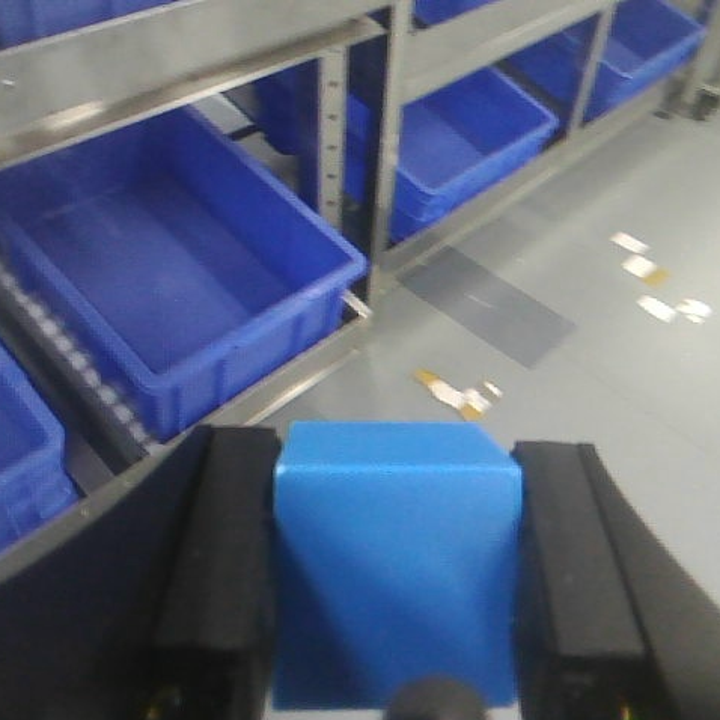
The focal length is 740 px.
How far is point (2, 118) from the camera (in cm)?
63.3
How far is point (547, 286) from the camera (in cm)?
163.1
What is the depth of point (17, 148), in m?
0.658
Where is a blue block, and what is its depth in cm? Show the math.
Location: (396, 515)
Edge pixels: (397, 424), (397, 687)
Apparent span = 687 − 424 = 263 px
Real span ≈ 4.0 cm
Distance = focal length × real span ÷ apparent span = 740 × 4.0 ÷ 263 = 11.3 cm
